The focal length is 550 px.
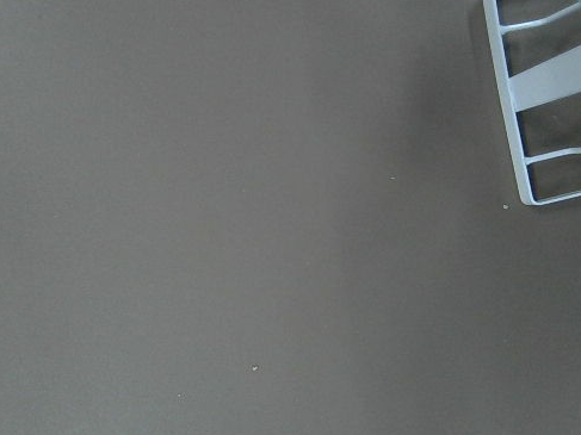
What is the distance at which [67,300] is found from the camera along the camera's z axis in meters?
0.34

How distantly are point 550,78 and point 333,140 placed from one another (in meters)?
0.12

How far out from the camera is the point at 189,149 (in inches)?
13.27

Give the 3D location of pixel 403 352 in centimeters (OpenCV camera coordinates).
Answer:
(7.1, 8.5, 34.8)

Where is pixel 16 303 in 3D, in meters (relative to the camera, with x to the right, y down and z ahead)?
(-0.171, 0.053, 0.336)

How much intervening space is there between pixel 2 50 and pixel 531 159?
1.065 ft

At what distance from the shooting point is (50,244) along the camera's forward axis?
33.6cm

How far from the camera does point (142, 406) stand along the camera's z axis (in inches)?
13.47

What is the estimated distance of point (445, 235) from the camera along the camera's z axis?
346 mm

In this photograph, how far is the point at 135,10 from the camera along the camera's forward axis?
0.33m

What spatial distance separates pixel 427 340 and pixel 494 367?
4.6cm

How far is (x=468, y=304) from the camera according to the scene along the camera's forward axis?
349 mm

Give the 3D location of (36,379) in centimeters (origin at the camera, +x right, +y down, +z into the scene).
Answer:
(-16.0, 10.2, 33.9)

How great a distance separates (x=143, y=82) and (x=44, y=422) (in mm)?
222

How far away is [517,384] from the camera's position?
352 mm

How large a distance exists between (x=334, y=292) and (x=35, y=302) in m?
0.19

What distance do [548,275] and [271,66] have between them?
0.21m

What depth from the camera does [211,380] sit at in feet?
1.13
